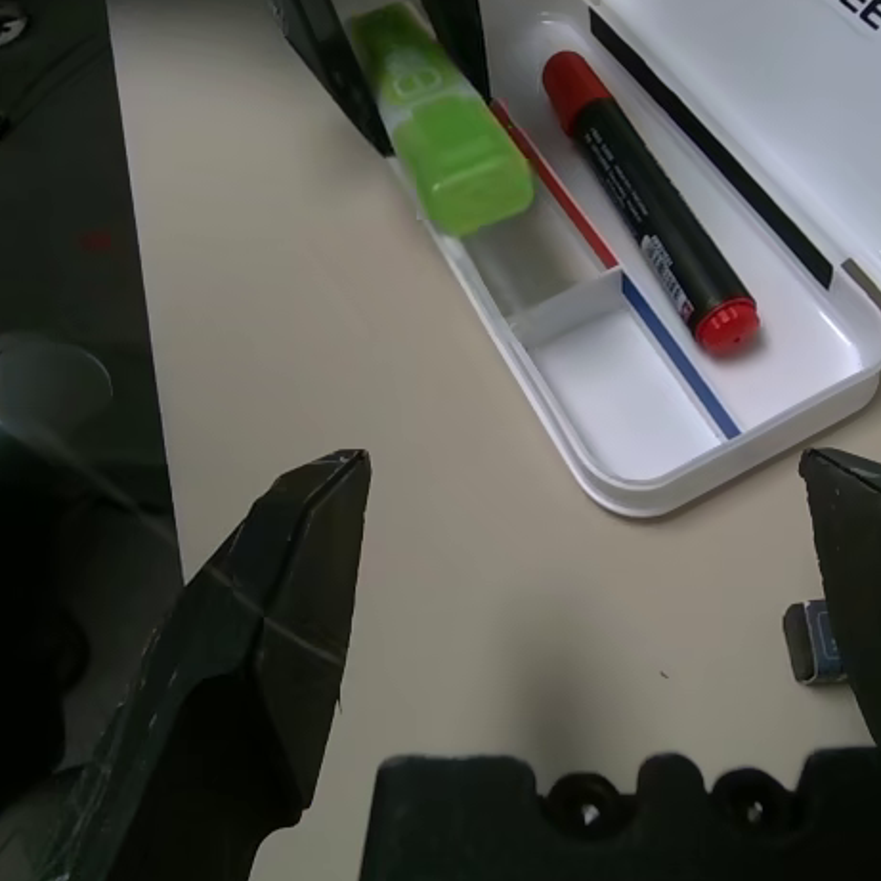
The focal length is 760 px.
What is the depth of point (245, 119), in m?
0.28
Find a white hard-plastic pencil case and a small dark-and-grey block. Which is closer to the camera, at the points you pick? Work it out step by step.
White hard-plastic pencil case: at (633, 444), depth ≈ 19.5 cm
Small dark-and-grey block: at (811, 644), depth ≈ 15.5 cm
Comparison: 15.5 < 19.5
Closer: small dark-and-grey block
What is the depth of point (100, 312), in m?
1.17
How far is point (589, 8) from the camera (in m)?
0.26
